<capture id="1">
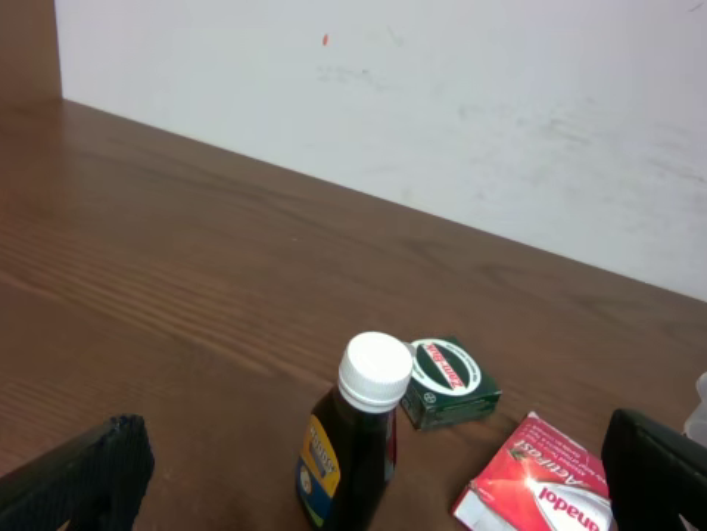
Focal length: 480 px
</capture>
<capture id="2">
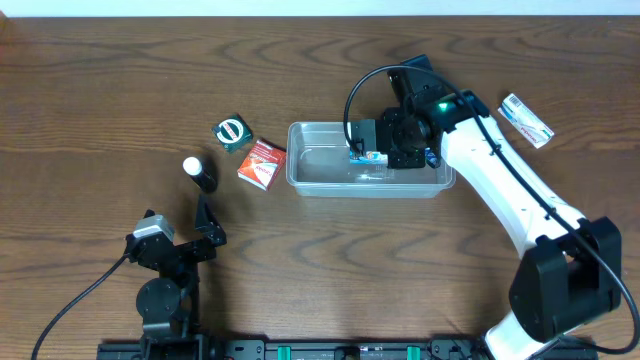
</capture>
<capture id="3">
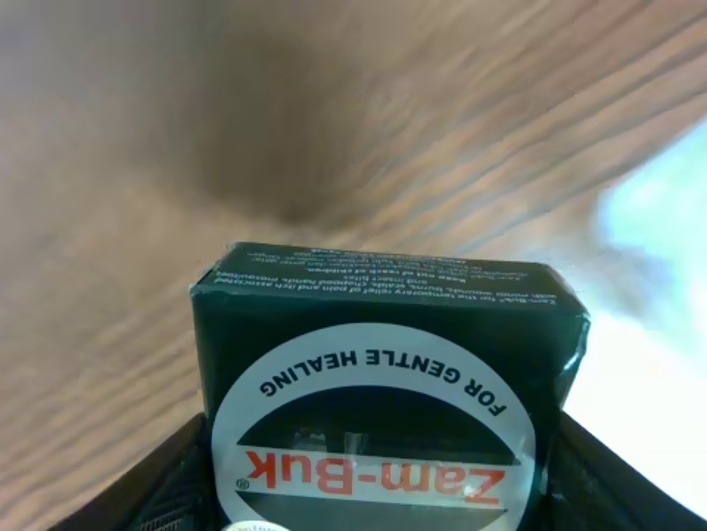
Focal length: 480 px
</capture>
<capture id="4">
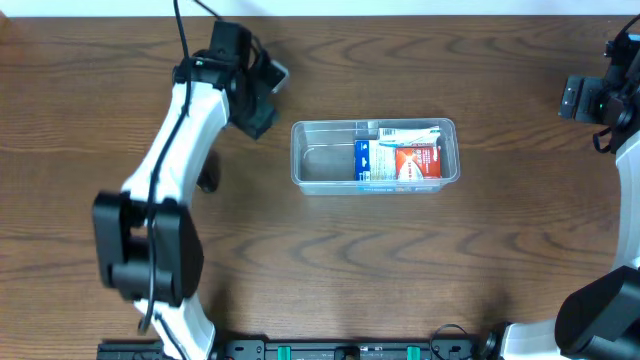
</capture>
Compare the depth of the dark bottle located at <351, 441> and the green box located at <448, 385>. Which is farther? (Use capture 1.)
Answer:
The green box
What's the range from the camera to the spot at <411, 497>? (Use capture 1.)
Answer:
27.4 cm
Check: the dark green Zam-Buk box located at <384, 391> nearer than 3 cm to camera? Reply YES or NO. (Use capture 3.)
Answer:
NO
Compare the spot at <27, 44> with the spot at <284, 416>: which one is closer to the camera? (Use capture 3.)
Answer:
The spot at <284, 416>
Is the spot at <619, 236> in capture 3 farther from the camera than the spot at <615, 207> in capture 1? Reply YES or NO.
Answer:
NO
